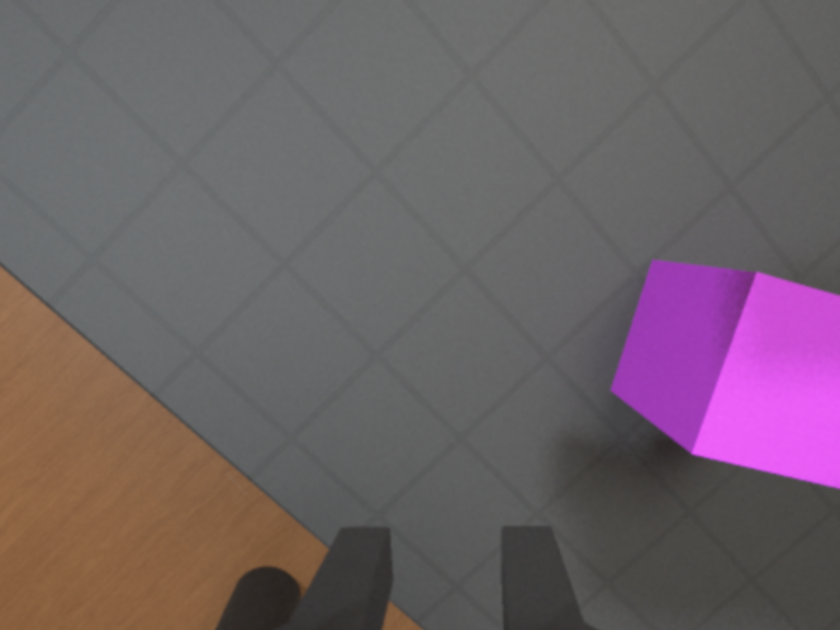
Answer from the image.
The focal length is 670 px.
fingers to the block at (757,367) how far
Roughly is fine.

88 millimetres

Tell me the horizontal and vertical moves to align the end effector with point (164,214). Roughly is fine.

left by 86 millimetres / up by 50 millimetres

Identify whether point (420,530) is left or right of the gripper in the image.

left

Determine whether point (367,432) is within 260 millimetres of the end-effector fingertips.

yes

